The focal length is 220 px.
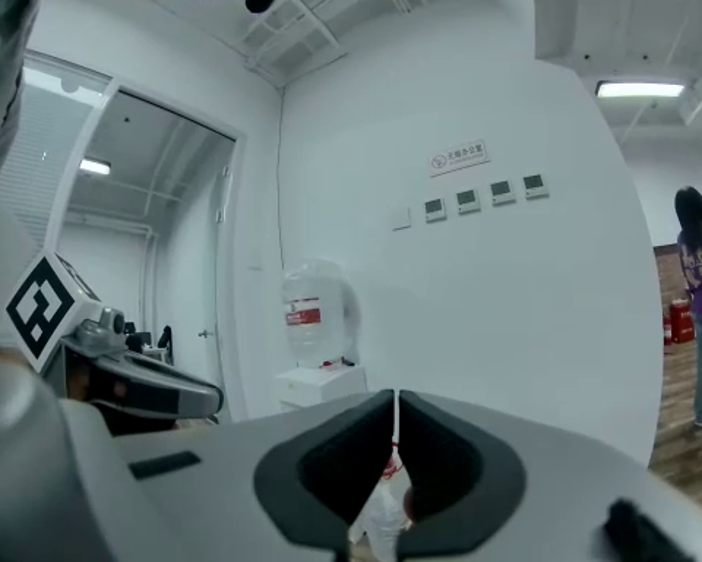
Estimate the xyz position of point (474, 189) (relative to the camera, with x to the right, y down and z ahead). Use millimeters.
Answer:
(471, -367, 741)

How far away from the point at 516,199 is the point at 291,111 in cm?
180.2

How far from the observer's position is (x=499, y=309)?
66.8 centimetres

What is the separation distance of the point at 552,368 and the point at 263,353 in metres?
1.487

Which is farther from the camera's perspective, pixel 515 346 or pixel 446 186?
pixel 446 186

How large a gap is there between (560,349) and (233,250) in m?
1.713

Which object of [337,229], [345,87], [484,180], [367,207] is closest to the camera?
[484,180]

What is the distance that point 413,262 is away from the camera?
88.2 cm

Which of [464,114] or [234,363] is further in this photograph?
[234,363]

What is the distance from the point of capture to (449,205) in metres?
0.801

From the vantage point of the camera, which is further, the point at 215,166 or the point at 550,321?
the point at 215,166

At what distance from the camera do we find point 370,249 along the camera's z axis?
1011 millimetres

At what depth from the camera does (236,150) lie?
1429 mm

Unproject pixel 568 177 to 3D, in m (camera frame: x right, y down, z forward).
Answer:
(0.769, -0.393, 0.523)

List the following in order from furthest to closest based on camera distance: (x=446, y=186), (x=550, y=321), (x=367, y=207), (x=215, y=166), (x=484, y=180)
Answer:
(x=215, y=166), (x=367, y=207), (x=446, y=186), (x=484, y=180), (x=550, y=321)

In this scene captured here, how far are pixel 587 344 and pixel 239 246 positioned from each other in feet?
5.912

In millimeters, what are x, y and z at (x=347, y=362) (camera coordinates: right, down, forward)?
(-24, 371, 985)

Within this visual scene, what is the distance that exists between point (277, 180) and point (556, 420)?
2.024 metres

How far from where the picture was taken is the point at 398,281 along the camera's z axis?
0.917 meters

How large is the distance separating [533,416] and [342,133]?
5.486ft

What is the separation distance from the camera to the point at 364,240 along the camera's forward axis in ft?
3.388

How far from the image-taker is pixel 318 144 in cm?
131.1

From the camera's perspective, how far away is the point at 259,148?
1538 millimetres
